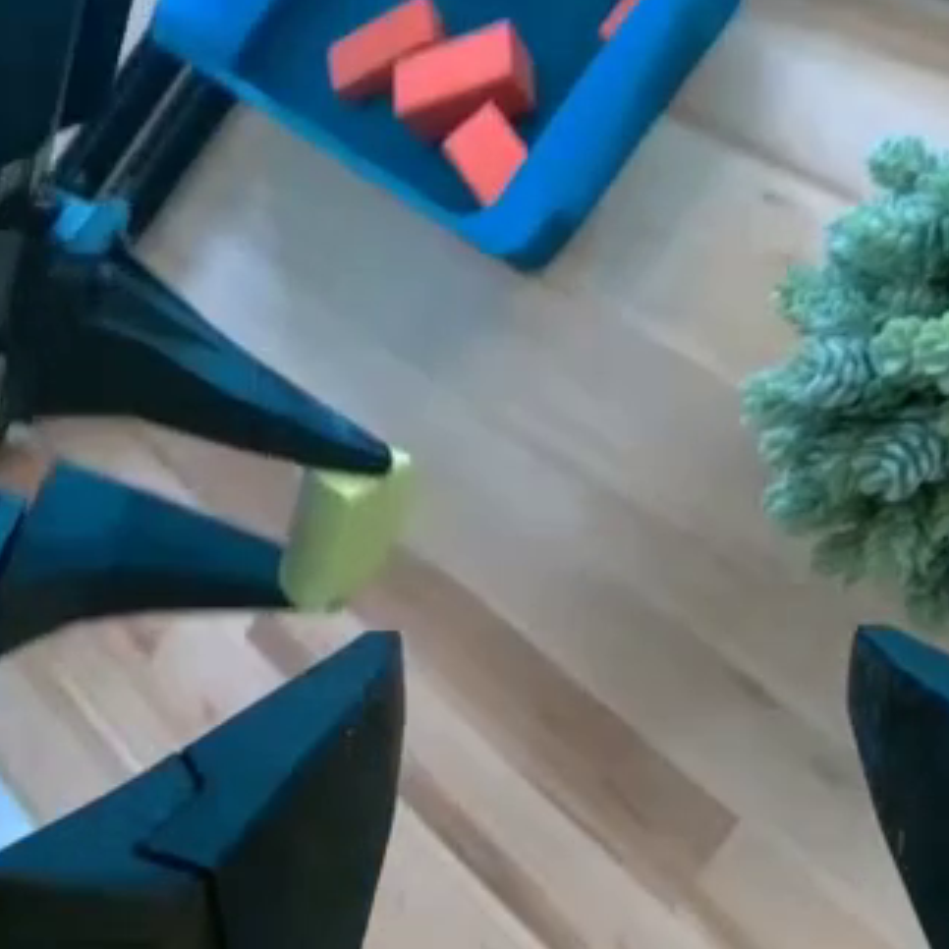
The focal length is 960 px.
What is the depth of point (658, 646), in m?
0.379
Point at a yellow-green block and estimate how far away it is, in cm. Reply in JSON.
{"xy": [355, 505], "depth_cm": 20.6}
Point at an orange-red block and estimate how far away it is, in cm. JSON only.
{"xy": [473, 72], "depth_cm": 44.2}
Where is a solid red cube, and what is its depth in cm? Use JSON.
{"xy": [484, 148], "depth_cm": 43.0}
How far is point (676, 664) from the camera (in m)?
0.374
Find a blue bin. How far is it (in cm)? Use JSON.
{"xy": [249, 25], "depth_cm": 52.7}
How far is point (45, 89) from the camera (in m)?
0.150
